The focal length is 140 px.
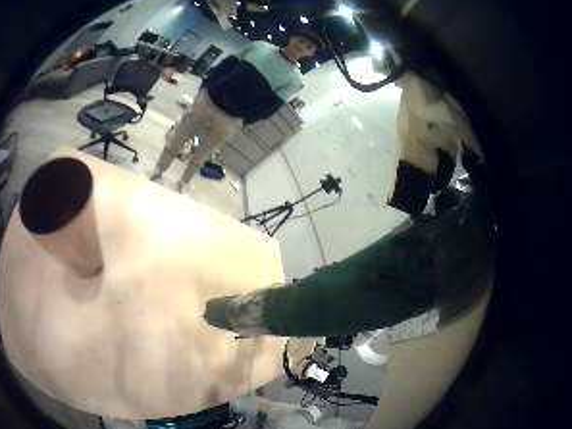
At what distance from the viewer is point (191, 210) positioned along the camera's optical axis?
1.421ft

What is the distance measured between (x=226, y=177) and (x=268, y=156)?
69.9cm

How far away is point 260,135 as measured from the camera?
190.4 centimetres

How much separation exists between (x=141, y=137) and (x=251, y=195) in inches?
62.47

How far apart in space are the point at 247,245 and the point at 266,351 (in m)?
0.46

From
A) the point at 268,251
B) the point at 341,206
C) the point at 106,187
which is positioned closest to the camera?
the point at 106,187

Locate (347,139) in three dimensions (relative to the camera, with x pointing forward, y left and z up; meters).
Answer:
(1.425, -0.665, 0.754)

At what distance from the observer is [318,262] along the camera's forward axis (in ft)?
3.62

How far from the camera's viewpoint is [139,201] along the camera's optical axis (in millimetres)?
269

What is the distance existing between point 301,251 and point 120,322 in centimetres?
121.7

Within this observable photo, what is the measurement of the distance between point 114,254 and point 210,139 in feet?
3.20

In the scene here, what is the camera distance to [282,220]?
3.169ft

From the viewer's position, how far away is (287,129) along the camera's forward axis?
1.92m

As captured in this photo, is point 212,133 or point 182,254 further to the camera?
point 212,133

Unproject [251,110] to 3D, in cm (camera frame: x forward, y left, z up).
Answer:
(76.7, 15.5, 63.0)

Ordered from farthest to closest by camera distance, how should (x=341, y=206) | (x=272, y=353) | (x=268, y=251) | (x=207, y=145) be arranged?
(x=341, y=206) > (x=207, y=145) > (x=268, y=251) > (x=272, y=353)

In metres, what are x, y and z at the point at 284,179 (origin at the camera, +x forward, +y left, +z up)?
(1.719, 0.011, 0.401)

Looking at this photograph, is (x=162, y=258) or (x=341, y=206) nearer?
(x=162, y=258)

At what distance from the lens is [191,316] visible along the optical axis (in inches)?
10.16

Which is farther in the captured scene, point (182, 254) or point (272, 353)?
point (272, 353)

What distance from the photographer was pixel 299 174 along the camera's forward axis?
5.301 ft

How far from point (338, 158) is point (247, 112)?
95.4 cm

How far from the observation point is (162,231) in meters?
0.30
